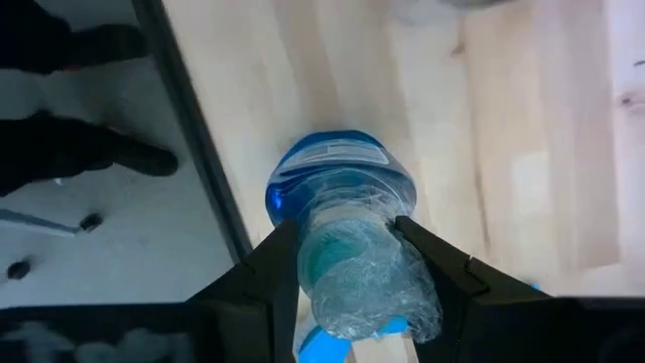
(1) Could you work out the distance between pixel x=368, y=318 and pixel x=335, y=83? Measure in centimetres. No need to be exact.
Solution: About 18 centimeters.
(2) Give me the range from the camera to pixel x=29, y=95. Measure in centimetres. No need to be exact.
Solution: About 102 centimeters.
(3) I need to know: is pixel x=97, y=239 nearer the camera than pixel x=615, y=172 is?
Solution: No.
(4) Pixel x=635, y=257 closer than 60 centimeters to the lens?
Solution: Yes.
(5) Checking: how far is pixel x=368, y=318 from my camera right now? Measure in centimetres. No need to be exact.
Solution: About 8 centimeters.
(6) What's the camera depth reading for pixel x=564, y=87? Measure in centimetres. No need to be exact.
Solution: About 22 centimeters.
